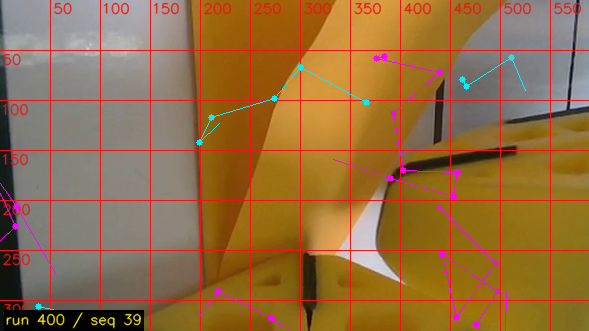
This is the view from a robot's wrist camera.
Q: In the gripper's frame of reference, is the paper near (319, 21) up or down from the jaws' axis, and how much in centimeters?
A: 4.4 up
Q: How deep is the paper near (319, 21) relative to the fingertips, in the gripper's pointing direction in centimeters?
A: 2.0
